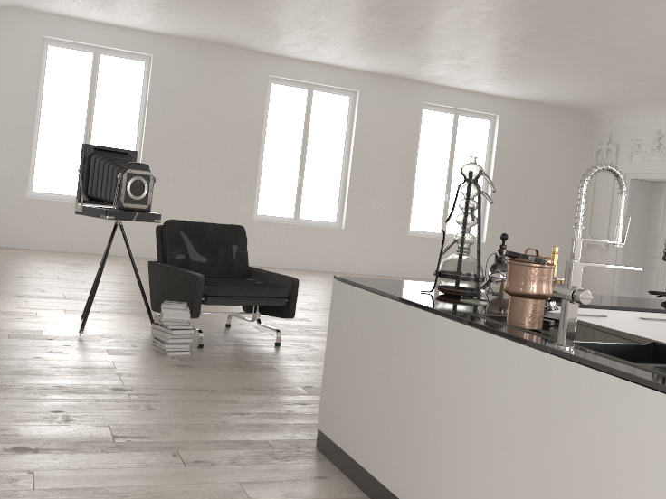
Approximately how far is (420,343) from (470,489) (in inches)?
24.6

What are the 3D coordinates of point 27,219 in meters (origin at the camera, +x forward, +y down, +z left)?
(13.12, -0.50, 4.93)

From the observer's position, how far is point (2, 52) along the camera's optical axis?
502 inches

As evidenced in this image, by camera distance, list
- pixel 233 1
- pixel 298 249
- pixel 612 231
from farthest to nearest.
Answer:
1. pixel 612 231
2. pixel 298 249
3. pixel 233 1

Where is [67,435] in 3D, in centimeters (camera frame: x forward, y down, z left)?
(395, 89, 127)

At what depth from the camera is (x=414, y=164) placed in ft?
50.9

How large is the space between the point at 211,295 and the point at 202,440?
7.89ft

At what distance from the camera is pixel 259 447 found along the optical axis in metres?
4.05

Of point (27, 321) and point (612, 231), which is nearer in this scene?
point (27, 321)

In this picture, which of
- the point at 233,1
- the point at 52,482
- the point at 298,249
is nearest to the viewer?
the point at 52,482

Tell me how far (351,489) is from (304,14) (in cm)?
848

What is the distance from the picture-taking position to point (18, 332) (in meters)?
6.31

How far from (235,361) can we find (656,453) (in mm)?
4372

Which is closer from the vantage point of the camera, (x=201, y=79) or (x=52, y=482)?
(x=52, y=482)

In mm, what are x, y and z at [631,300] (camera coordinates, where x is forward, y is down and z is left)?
(4533, 292, -1705)

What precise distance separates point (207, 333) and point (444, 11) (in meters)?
5.24

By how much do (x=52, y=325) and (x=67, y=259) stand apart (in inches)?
222

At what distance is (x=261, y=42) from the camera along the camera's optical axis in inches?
521

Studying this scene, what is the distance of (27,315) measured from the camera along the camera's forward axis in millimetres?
7094

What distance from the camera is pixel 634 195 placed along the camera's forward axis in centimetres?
1565

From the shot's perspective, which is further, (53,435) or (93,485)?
(53,435)

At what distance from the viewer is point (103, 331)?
6708mm

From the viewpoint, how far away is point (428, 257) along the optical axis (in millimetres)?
15808
